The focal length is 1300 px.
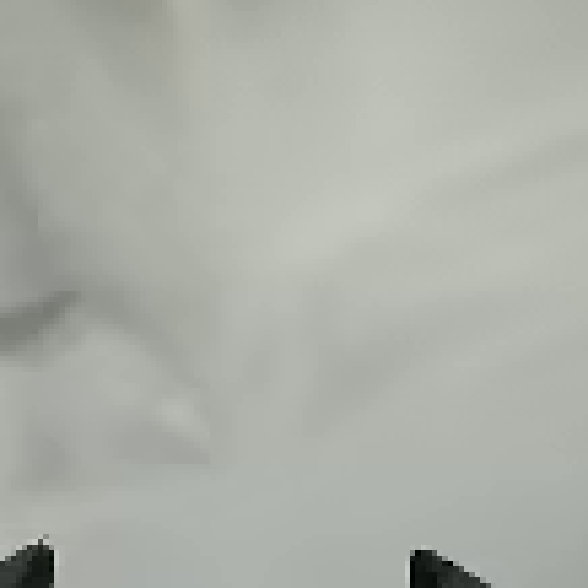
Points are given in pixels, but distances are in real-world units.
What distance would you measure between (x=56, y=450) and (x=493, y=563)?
123 mm

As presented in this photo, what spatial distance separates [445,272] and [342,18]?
0.059 meters

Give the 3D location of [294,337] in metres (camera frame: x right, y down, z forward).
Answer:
(0.000, 0.008, 0.230)

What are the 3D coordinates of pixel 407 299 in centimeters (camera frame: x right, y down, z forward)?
(2.1, 0.1, 23.9)

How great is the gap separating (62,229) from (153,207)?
0.015 meters

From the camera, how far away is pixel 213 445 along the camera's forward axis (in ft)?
0.769

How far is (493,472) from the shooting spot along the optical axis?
0.279 metres

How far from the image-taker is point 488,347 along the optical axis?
0.257 metres

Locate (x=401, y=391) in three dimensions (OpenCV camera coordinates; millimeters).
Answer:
(21, 19, 251)

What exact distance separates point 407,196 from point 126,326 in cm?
5.4

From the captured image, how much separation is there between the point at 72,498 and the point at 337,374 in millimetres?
54

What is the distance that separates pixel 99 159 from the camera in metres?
0.191

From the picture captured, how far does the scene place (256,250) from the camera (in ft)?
0.706

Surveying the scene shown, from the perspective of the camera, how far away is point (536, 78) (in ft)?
0.741

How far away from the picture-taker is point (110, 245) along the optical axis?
201mm

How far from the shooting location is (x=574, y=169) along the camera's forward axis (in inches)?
9.54

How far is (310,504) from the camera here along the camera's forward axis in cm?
25.6

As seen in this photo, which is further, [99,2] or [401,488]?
[401,488]

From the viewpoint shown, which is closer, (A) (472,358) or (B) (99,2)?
(B) (99,2)
